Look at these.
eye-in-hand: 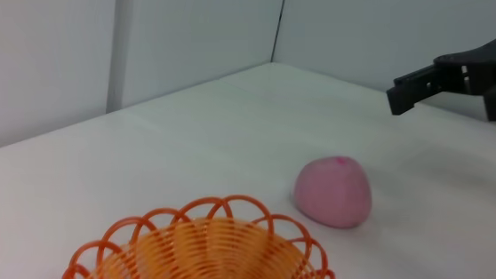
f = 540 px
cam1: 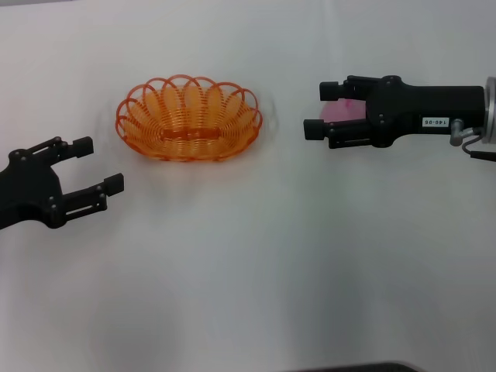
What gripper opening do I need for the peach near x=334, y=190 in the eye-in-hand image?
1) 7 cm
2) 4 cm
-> 1
